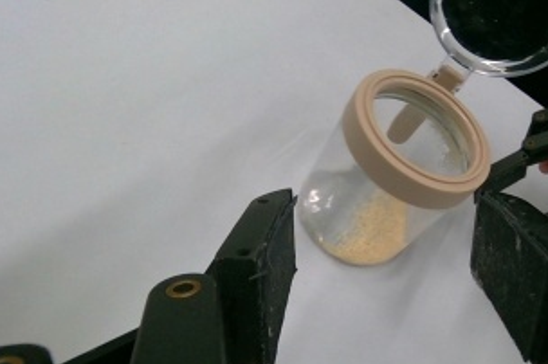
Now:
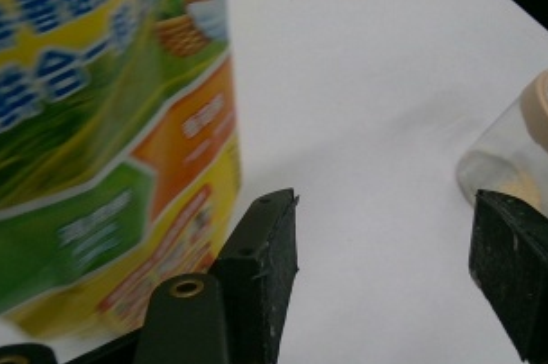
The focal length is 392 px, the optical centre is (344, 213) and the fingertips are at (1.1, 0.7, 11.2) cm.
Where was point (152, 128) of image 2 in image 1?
out of view
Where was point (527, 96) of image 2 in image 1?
[348, 116]
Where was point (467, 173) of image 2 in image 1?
[312, 204]
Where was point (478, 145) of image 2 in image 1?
[321, 166]
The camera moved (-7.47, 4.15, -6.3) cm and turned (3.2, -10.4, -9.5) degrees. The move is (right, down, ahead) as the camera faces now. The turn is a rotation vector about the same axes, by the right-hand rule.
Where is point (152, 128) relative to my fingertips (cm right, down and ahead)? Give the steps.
In image 1: out of view, so can't triangulate
Estimated depth: about 12.4 cm
Right of the camera = (x - centre x) * depth / focal length = (152 - 344) * 12.4 / 392 = -6.1 cm
Down from the camera = (y - centre y) * depth / focal length = (128 - 213) * 12.4 / 392 = -2.7 cm
Offset = (right, down, depth) - fingertips = (-6.1, -2.7, 12.4) - (1.1, 0.7, 11.2) = (-7.2, -3.4, 1.2) cm
Would the fingertips close on that exact spot? no
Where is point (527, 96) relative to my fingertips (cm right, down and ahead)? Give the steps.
In image 1: (348, 116)
Lens distortion: small
With the camera's turn undone = (348, 116) rotated by (-3.2, 10.4, 9.5) degrees = (434, 145)
Parallax in x = 434 - 527 = -93 px
Pixels from centre = 434 - 344 = 90 px
Depth = (focal length * move right - pixels from centre * move ahead) / parallax = (392 * (-7.47) - 90 * (-6.3)) / (-93) = (-2928.24 - (-567)) / (-93) = -2361.24 / (-93) = 25.4 cm
Right of the camera: about 12.0 cm
Down from the camera: about -7.7 cm
Offset = (right, down, depth) - fingertips = (12.0, -7.7, 25.4) - (1.1, 0.7, 11.2) = (10.9, -8.4, 14.2) cm
Would the fingertips close on that exact spot? no
